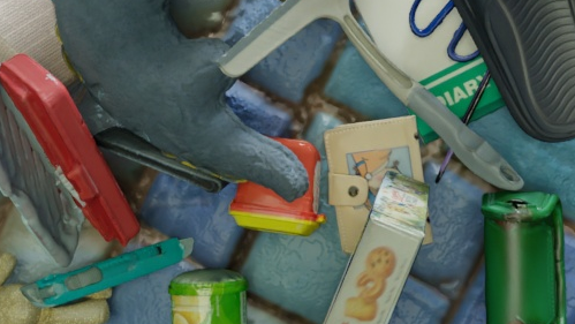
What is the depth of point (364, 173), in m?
0.926
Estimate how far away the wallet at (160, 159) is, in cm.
92.4
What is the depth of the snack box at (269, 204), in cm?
91.8
